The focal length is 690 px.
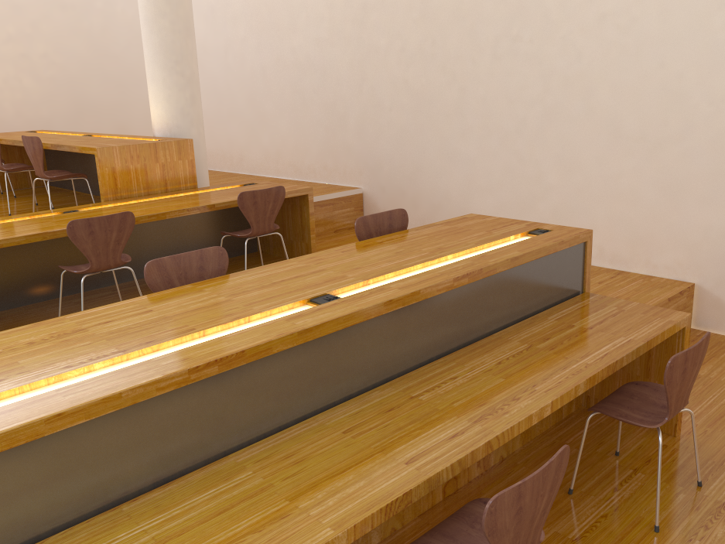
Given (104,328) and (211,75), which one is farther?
(211,75)

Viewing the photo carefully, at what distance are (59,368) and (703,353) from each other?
7.44 feet

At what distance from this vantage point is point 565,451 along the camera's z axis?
1.87 metres

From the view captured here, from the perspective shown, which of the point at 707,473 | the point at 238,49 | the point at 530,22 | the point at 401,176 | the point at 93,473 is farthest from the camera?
the point at 238,49

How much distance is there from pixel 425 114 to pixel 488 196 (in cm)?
94

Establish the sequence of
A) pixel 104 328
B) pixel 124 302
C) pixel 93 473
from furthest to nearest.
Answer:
pixel 124 302
pixel 104 328
pixel 93 473

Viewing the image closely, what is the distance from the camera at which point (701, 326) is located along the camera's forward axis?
14.9 feet

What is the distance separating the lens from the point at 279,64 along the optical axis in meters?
7.14

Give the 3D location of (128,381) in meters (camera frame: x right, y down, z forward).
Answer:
(-0.63, 0.29, 1.85)

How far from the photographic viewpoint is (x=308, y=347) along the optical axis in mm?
2236

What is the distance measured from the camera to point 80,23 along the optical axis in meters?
8.08

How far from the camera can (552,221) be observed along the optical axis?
5184 millimetres

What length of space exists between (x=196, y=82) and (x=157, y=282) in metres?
3.42

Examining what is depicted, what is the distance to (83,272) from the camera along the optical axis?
3872 millimetres

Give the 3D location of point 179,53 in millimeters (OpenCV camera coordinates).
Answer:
(-1481, -1771, 5563)

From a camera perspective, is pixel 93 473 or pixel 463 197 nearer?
pixel 93 473

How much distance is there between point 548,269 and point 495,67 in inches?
102

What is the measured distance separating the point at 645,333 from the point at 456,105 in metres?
3.19

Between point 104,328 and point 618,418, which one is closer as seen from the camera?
point 104,328

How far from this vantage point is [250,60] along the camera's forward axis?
7494 mm

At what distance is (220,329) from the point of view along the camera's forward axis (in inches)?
89.0

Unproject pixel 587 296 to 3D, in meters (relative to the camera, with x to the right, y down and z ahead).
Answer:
(1.11, 0.12, 3.38)

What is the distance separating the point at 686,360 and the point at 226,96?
6.57m
